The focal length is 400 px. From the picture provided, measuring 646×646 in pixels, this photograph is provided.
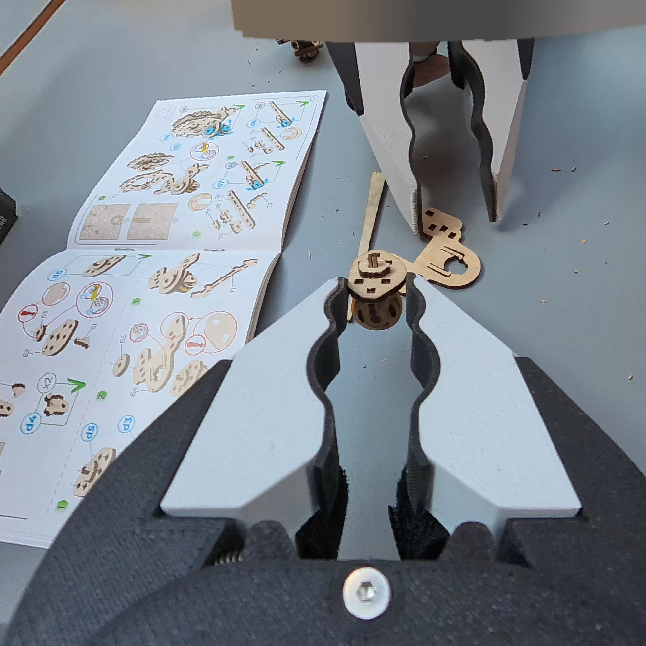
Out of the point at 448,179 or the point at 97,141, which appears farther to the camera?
the point at 97,141

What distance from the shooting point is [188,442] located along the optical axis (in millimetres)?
80

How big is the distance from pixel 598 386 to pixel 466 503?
13.0 centimetres

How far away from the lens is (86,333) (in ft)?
0.729

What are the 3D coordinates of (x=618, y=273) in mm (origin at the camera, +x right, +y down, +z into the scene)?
(144, -24, 174)

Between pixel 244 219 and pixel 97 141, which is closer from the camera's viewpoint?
pixel 244 219

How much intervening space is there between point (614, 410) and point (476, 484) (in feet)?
0.413

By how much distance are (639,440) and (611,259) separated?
0.089 metres

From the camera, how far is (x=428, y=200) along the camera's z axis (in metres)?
0.226

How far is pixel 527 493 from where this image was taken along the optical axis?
6.2 cm

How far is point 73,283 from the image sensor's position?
0.242 meters

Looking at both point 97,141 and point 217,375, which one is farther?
point 97,141

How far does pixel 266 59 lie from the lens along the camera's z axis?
0.342 metres

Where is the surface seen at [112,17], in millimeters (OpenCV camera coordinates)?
(-214, -322, 448)

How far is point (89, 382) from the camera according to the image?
0.211 meters

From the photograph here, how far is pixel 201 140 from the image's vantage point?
30.1 cm
